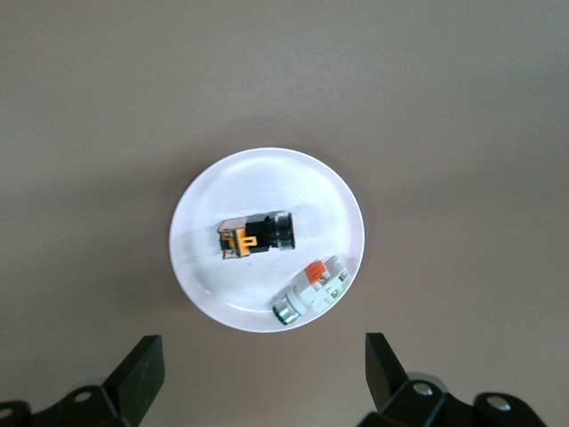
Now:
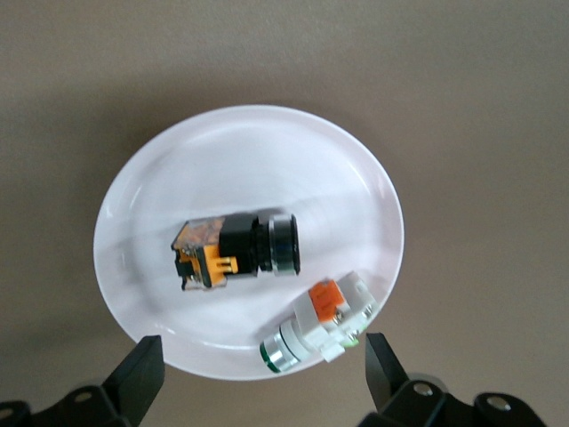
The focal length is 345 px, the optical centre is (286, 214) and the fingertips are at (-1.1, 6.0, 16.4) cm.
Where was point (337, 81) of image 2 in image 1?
[314, 132]
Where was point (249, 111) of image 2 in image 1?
[262, 151]
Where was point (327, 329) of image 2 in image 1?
[315, 288]
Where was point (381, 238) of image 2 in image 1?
[351, 232]
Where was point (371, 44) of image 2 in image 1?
[333, 110]
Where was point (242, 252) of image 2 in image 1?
[259, 233]
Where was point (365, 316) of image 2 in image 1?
[340, 280]
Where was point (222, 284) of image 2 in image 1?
[247, 254]
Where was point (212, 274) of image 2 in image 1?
[241, 247]
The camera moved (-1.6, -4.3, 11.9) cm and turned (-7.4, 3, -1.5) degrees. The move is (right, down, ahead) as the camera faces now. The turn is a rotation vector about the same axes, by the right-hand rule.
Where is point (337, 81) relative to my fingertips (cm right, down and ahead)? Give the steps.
In image 1: (314, 132)
Lens distortion: small
With the camera's turn undone = (314, 132) rotated by (7.4, -3, 1.5) degrees = (299, 84)
Parallax in x = 299 - 337 = -38 px
Pixels from centre = 299 - 286 = 13 px
Depth = (focal length * move right - pixels from centre * move ahead) / parallax = (345 * (-1.6) - 13 * 11.9) / (-38) = (-552 - 154.7) / (-38) = -706.7 / (-38) = 18.6 cm
Right of the camera = (x - centre x) * depth / focal length = (337 - 286) * 18.6 / 345 = 2.7 cm
Down from the camera = (y - centre y) * depth / focal length = (81 - 214) * 18.6 / 345 = -7.2 cm
Offset = (right, down, depth) - fingertips = (2.7, -7.2, 18.6) - (-1.1, 6.0, 16.4) = (3.8, -13.2, 2.2) cm
Between the fingers? no
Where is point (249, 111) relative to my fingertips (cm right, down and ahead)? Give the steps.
In image 1: (262, 151)
Lens distortion: small
With the camera's turn undone = (262, 151) rotated by (7.4, -3, 1.5) degrees = (245, 102)
Parallax in y = 102 - 111 = -9 px, too small to triangulate
Depth by eye ≈ 18.0 cm
Right of the camera = (x - centre x) * depth / focal length = (249 - 286) * 18.0 / 345 = -1.9 cm
Down from the camera = (y - centre y) * depth / focal length = (111 - 214) * 18.0 / 345 = -5.4 cm
Offset = (right, down, depth) - fingertips = (-1.9, -5.4, 18.0) - (-1.1, 6.0, 16.4) = (-0.8, -11.4, 1.6) cm
Between the fingers? no
